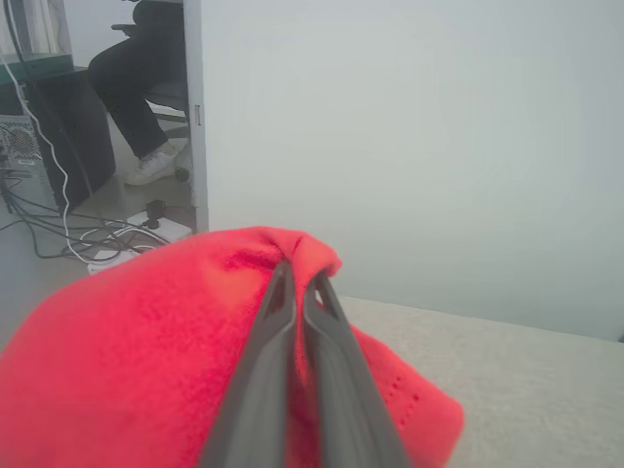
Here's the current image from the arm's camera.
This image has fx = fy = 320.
viewer distance to the computer tower at [29, 149] = 1.004 meters
direct distance the pale partition at [442, 163]–pixel [233, 79] = 0.386 meters
nearer the camera, the pale partition at [442, 163] or pixel [32, 293] = the pale partition at [442, 163]
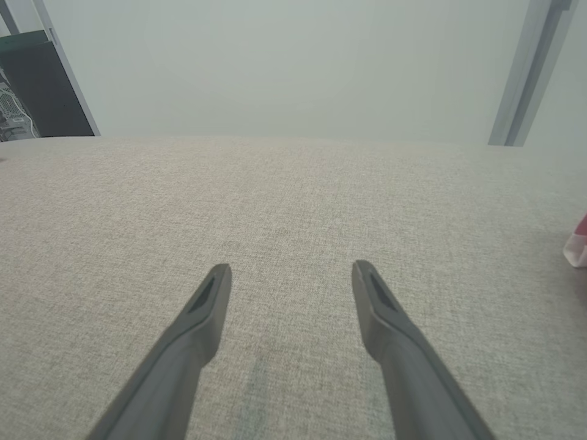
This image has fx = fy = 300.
viewer distance to pixel [501, 52] = 0.527 meters
direct distance pixel [131, 262]–pixel [217, 215] = 0.066 meters
nearer the camera, pixel [217, 215] or pixel [131, 262] = pixel [131, 262]
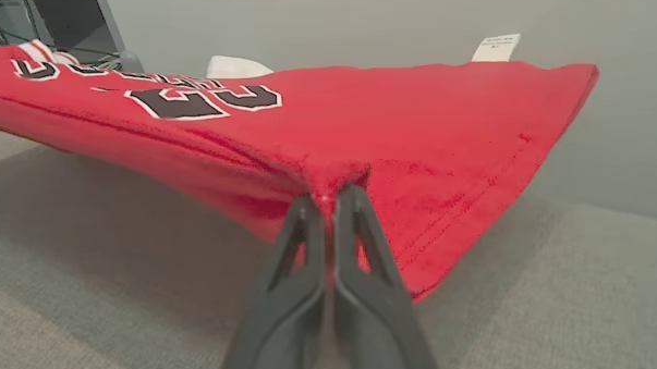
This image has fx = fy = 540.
viewer distance to pixel [199, 278] = 0.296 meters
direct distance pixel [102, 249]–pixel [135, 214] = 0.030 meters
nearer the camera, pixel [548, 232] or pixel [135, 214] = pixel [548, 232]
